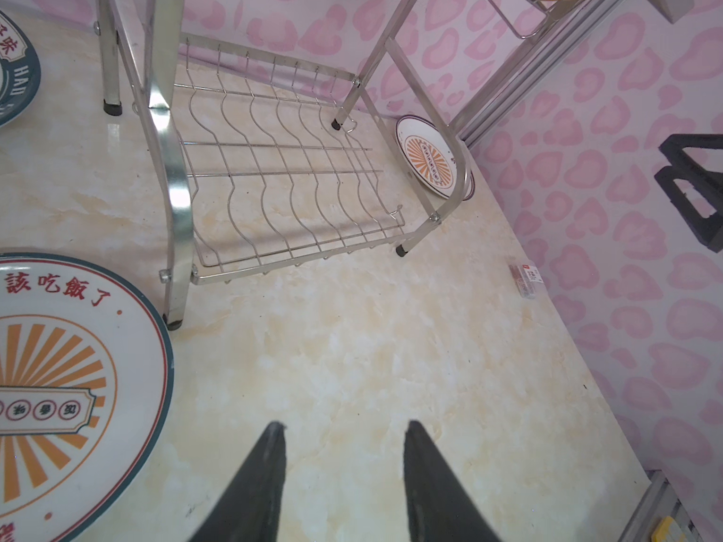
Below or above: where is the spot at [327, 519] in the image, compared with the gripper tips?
below
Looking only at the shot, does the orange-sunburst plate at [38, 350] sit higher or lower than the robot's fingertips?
higher
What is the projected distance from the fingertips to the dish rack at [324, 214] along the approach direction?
34.0 cm
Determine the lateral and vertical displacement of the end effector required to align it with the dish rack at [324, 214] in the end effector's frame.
left 1.9 cm / down 5.2 cm
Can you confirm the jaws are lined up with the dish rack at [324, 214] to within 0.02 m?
no
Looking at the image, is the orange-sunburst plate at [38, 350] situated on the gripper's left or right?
left
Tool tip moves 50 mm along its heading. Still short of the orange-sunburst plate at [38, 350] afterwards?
yes
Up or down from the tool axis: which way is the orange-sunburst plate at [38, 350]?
down
